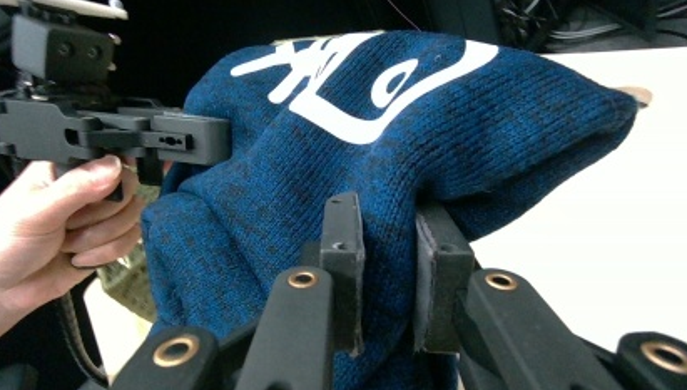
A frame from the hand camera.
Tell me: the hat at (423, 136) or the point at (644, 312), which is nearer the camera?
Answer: hat at (423, 136)
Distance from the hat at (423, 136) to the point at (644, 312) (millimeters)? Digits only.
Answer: 229
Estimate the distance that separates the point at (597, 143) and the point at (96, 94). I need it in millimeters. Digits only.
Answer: 248
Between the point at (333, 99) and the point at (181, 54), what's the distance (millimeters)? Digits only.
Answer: 1120
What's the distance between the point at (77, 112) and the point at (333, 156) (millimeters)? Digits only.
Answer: 142
